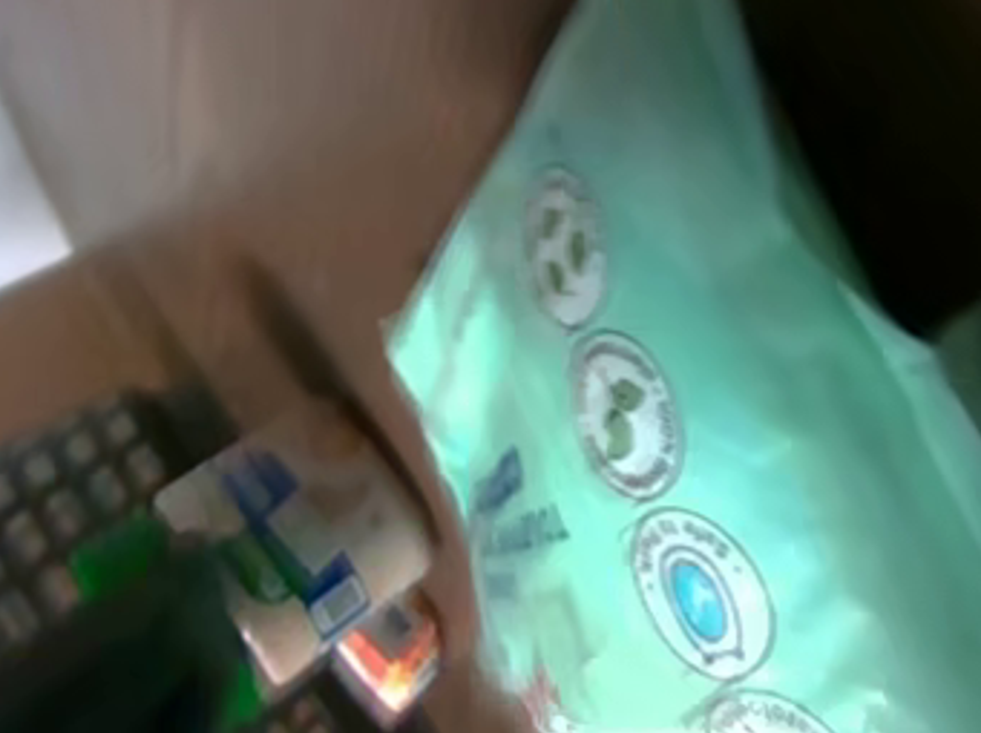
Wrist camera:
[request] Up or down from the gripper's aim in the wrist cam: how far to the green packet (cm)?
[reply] 2.5cm up.
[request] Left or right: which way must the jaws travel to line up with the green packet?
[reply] Right.
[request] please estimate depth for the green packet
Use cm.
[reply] Approx. 7.1cm.
